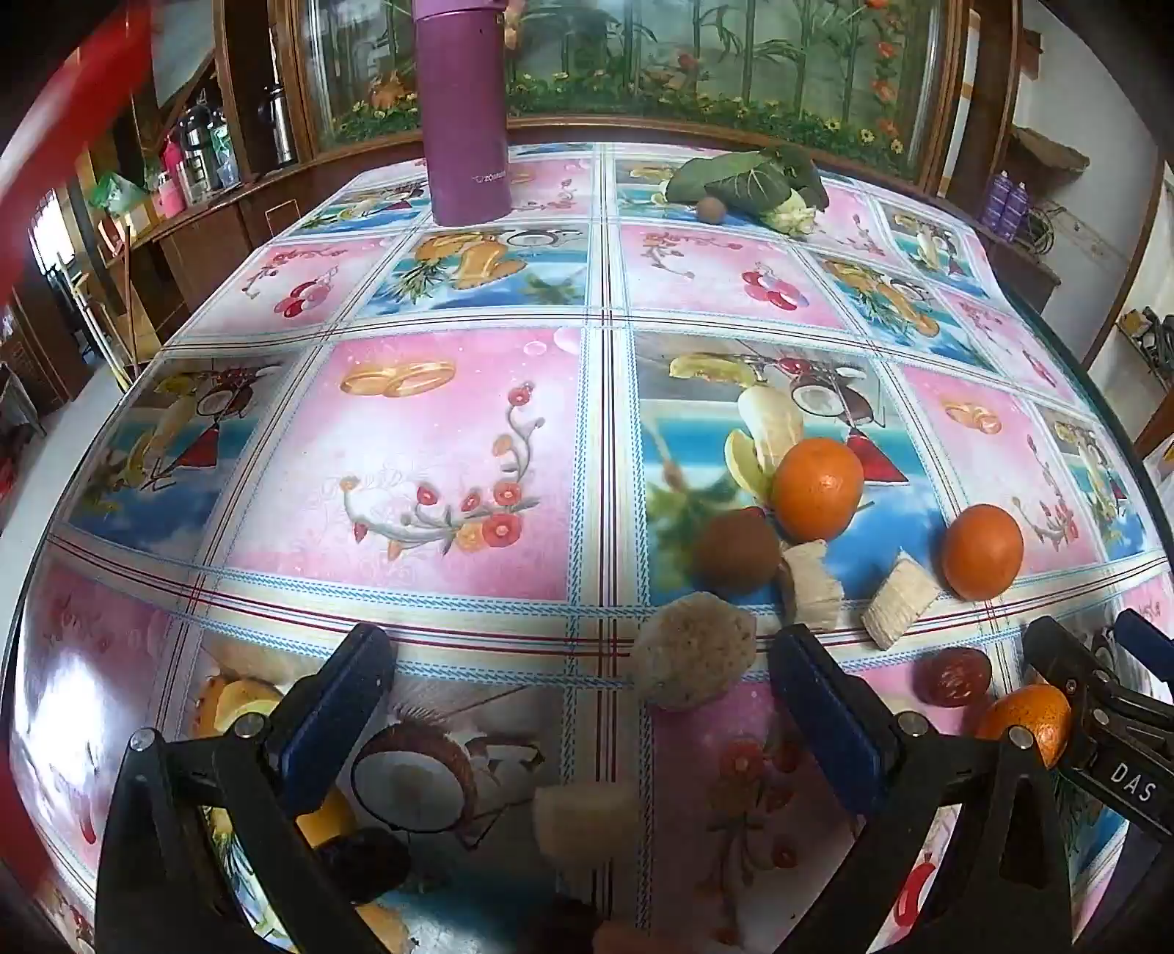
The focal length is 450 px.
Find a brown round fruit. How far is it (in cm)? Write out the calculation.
Pixel: (737, 550)
Endpoints: (727, 511), (742, 595)
Size in the image = sqrt((742 - 727)^2 + (595 - 511)^2) = 85 px
Physical size ≈ 2.2 cm
Depth = focal length * physical size / size in the image = 450 * 2.2 / 85 = 11.6 cm
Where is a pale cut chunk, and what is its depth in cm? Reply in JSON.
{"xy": [899, 612], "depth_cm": 9.6}
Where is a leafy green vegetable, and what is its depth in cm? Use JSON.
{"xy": [748, 183], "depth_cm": 28.2}
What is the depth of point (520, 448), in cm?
15.4
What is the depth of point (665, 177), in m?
0.34
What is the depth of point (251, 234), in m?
0.88
